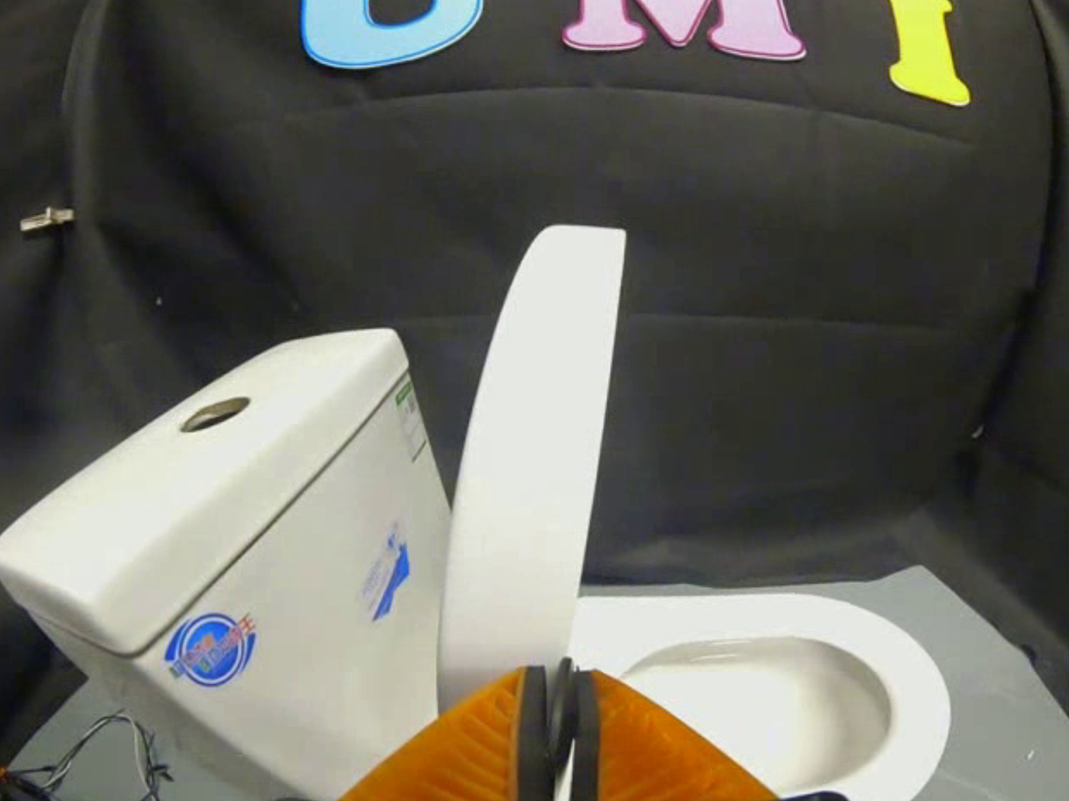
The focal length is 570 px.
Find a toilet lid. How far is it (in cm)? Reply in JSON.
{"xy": [533, 462], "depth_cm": 14.2}
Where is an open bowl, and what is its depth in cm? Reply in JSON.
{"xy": [780, 701], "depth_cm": 47.2}
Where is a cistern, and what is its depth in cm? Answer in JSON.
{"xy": [237, 548], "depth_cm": 21.5}
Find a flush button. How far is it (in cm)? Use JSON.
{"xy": [214, 414], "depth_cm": 29.4}
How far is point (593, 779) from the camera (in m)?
0.086
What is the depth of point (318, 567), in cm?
28.1
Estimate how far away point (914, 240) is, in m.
0.705
